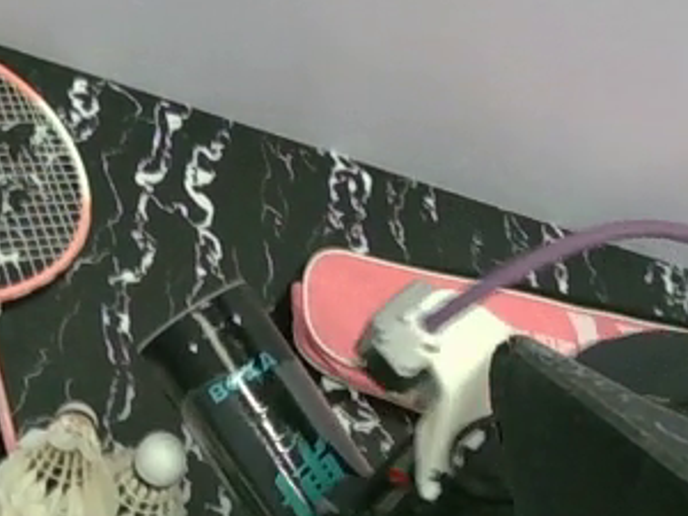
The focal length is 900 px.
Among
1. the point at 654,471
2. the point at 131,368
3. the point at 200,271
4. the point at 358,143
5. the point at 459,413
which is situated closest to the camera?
the point at 654,471

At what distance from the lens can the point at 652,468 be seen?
9.7cm

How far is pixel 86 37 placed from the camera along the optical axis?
697 millimetres

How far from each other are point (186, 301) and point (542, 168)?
366mm

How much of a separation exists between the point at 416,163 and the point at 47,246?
1.169ft

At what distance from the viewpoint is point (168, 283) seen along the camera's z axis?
2.053 feet

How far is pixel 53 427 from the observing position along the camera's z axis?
0.468 m

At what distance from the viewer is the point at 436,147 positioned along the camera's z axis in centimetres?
80.2

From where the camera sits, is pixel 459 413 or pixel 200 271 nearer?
pixel 459 413

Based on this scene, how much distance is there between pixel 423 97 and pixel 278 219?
0.162m

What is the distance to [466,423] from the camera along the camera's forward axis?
35.6cm

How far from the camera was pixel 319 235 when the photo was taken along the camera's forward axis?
0.728 m

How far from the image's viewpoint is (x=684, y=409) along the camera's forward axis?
0.949 feet

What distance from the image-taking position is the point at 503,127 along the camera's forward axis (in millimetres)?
785

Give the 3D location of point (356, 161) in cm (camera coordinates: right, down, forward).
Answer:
(1.0, -8.7, 80.8)

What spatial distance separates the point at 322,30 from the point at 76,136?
209mm

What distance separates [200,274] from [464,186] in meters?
0.299

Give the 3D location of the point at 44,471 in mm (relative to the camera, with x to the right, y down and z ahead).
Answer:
(-149, 106, 433)

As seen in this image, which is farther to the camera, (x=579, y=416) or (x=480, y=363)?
(x=480, y=363)

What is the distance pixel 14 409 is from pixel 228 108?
0.341 m

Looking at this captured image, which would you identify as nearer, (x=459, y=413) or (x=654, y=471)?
(x=654, y=471)

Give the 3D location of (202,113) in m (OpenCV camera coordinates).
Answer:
(-0.121, -0.124, 0.754)

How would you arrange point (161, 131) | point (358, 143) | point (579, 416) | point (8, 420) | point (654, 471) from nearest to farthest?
point (654, 471) → point (579, 416) → point (8, 420) → point (161, 131) → point (358, 143)
